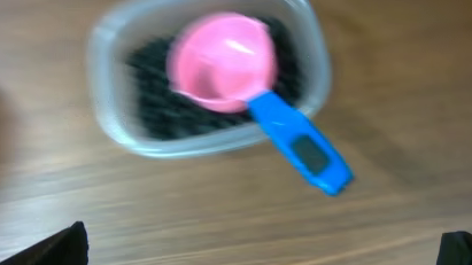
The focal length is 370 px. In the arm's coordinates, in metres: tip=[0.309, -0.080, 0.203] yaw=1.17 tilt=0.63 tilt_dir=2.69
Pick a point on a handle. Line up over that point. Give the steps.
Handle: at (309, 152)
Where the gripper would land: (258, 206)
Offset right in the image ≈ 0.029 m
Offset up in the image ≈ 0.036 m
Image right, in the arm's axes = (cos(yaw), sin(yaw)) = (cos(1.17), sin(1.17)) = (0.390, 0.921)
Image up, in the arm's axes = (-sin(yaw), cos(yaw)) = (-0.921, 0.390)
Move = offset right * image right + offset up * image up = 0.029 * (0.390, 0.921) + 0.036 * (-0.921, 0.390) = (-0.022, 0.041) m
Goal = tip + move = (0.309, -0.080) + (-0.022, 0.041) = (0.287, -0.039) m
Length of the move = sqrt((-0.022)^2 + 0.041^2) = 0.047 m
Already lined up (within 0.02 m)? 0.047 >= 0.02, so no
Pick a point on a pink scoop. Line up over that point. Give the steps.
Pink scoop: at (222, 65)
Where the gripper would land: (258, 206)
Offset right in the image ≈ -0.032 m
Offset up in the image ≈ 0.110 m
Image right, in the arm's axes = (cos(yaw), sin(yaw)) = (cos(1.17), sin(1.17)) = (0.390, 0.921)
Image up, in the arm's axes = (-sin(yaw), cos(yaw)) = (-0.921, 0.390)
Move = offset right * image right + offset up * image up = -0.032 * (0.390, 0.921) + 0.110 * (-0.921, 0.390) = (-0.114, 0.013) m
Goal = tip + move = (0.309, -0.080) + (-0.114, 0.013) = (0.195, -0.067) m
Length of the move = sqrt((-0.114)^2 + 0.013^2) = 0.115 m
Already lined up (within 0.02 m)? 0.115 >= 0.02, so no
